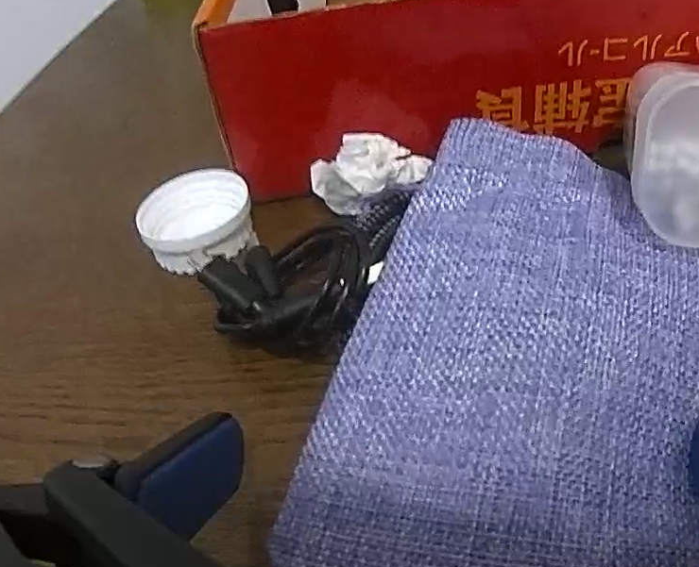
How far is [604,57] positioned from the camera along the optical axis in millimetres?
218

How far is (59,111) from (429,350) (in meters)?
0.307

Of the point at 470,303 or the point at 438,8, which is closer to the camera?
the point at 470,303

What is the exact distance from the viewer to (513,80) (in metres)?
0.225

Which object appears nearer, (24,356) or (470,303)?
(470,303)

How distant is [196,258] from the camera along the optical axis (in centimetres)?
23.0

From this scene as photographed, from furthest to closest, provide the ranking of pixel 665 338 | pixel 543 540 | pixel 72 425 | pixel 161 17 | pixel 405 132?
pixel 161 17, pixel 405 132, pixel 72 425, pixel 665 338, pixel 543 540

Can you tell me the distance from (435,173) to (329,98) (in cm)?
5.3

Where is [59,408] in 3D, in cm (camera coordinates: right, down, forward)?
(-8.9, 3.8, 20.1)

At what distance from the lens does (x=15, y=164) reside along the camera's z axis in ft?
1.100

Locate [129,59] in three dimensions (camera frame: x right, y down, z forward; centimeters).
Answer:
(-14.3, -13.8, 41.7)

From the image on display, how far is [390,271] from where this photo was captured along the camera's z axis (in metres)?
0.182

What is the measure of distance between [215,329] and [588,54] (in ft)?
0.488

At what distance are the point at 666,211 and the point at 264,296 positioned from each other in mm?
113

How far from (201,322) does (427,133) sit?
0.099 m

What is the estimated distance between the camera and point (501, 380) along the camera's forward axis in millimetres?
154

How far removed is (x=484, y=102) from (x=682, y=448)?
0.138m

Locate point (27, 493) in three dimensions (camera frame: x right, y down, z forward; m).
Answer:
(-0.050, 0.032, 0.096)

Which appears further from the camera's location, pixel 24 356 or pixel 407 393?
pixel 24 356

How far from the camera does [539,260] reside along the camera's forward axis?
0.563 feet

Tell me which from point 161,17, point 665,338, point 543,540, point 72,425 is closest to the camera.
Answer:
point 543,540

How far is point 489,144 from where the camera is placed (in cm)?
20.2

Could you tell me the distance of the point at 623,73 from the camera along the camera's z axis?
0.222 m
